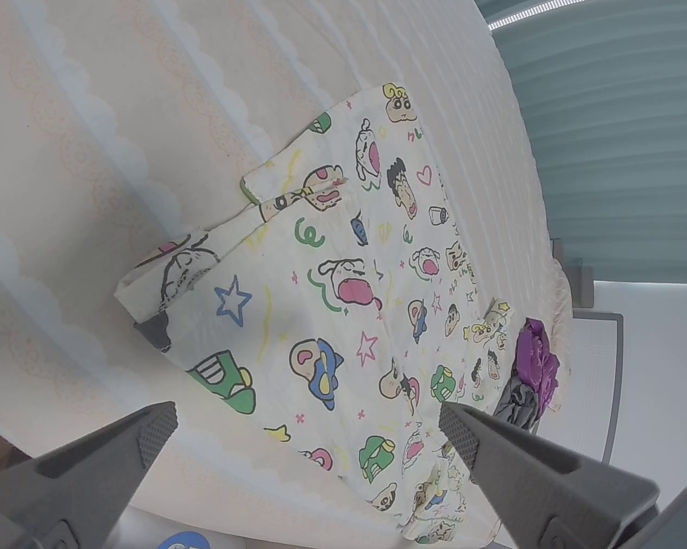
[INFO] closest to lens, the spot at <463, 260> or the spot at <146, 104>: the spot at <146, 104>
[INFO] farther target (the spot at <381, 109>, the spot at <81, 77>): the spot at <381, 109>
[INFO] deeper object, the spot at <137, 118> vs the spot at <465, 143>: the spot at <465, 143>
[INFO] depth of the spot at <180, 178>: 0.129 meters
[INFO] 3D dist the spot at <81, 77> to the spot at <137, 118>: 0.040 meters
